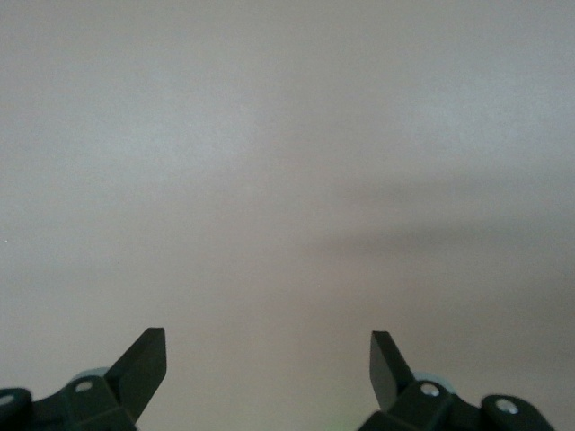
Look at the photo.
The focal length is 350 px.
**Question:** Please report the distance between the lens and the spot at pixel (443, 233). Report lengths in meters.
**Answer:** ~0.591 meters

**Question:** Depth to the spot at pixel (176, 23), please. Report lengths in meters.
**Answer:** ~0.539 meters

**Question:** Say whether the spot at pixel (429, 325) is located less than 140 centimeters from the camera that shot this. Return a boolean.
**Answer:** True

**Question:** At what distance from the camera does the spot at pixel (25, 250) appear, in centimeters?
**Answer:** ~59.5 centimeters

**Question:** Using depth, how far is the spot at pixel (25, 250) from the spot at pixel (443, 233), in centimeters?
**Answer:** ~71.7 centimeters

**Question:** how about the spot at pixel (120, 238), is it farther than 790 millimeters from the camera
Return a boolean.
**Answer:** False

